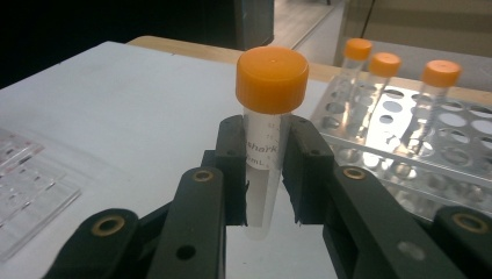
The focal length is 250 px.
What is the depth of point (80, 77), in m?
0.466
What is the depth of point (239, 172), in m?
0.076
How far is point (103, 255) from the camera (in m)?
0.049
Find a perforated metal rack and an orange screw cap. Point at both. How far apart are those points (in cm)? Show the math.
Perforated metal rack: pixel (438, 177), depth ≈ 18.7 cm
Orange screw cap: pixel (384, 63), depth ≈ 18.2 cm
Gap in the image plane ≈ 9.4 cm
Depth gap = 18.7 - 18.2 = 0.5 cm
Total distance = sqrt(gap in the image plane^2 + depth gap^2) = sqrt(9.4^2 + 0.5^2) = 9.4 cm
